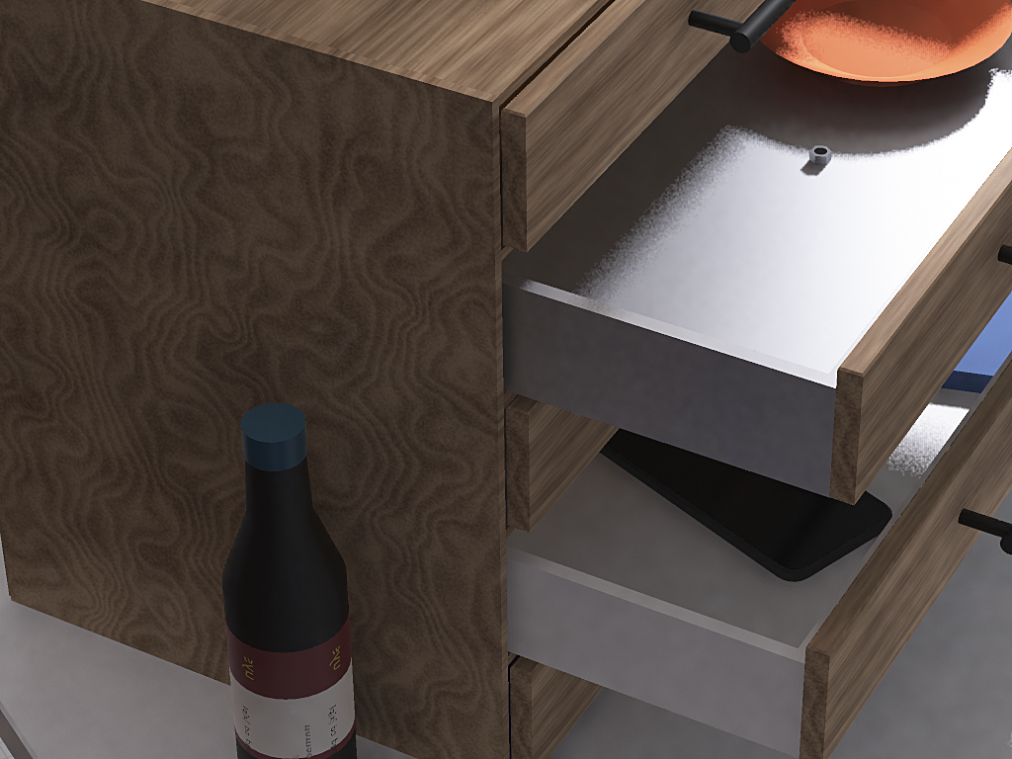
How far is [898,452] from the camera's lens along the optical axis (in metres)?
1.660

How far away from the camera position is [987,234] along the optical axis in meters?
1.436

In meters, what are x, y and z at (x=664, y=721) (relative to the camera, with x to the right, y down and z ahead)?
(0.082, 0.177, 1.628)

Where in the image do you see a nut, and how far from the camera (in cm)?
[820,155], 158.4 cm

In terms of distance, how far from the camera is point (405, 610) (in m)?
1.550

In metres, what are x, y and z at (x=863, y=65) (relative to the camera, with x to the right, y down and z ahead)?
(0.187, -0.165, 1.653)

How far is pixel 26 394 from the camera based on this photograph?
1607mm

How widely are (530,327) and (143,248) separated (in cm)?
20.6

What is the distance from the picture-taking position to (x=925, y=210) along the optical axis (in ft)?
5.094

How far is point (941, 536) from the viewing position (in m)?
1.542

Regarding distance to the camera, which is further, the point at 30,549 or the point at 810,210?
the point at 30,549

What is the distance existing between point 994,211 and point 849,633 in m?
0.204

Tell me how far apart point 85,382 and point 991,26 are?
510 millimetres

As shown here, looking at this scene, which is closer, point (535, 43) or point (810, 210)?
point (535, 43)

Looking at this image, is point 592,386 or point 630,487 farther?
point 630,487

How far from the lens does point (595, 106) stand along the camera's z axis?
140.9 cm

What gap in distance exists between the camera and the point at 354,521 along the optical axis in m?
1.533

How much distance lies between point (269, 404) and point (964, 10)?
1.528 ft
